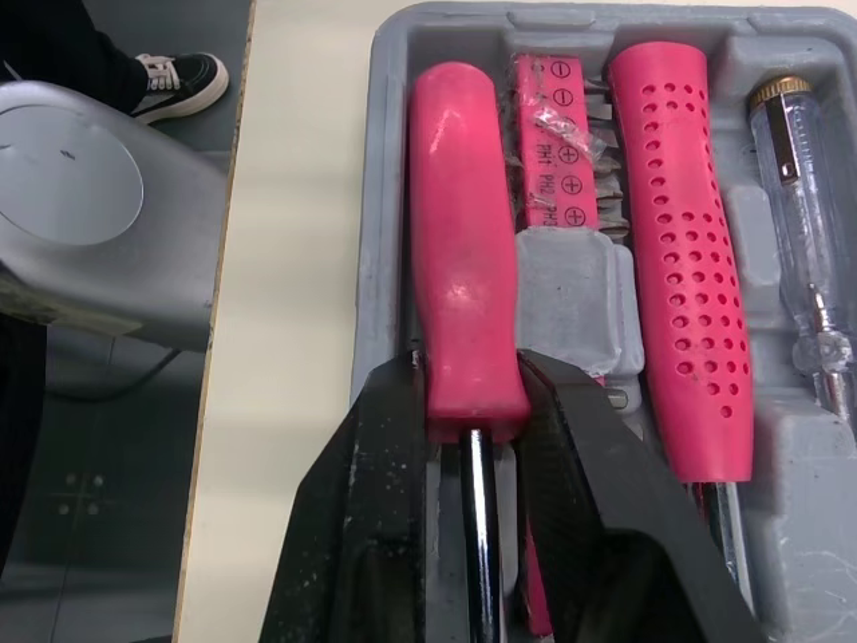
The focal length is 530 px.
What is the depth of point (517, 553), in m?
0.097
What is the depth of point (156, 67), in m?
0.969
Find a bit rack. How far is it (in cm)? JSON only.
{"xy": [557, 121], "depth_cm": 11.9}
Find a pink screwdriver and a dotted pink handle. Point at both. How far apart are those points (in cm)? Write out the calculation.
Pink screwdriver: pixel (461, 269), depth ≈ 9.7 cm
Dotted pink handle: pixel (668, 269), depth ≈ 11.0 cm
Offset across the image ≈ 4.5 cm
Depth offset = 11.0 - 9.7 = 1.3 cm
Straight-line distance = √(offset across the image² + depth offset²) = √(4.5² + 1.3²) = 4.7 cm
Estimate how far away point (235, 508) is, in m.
0.117
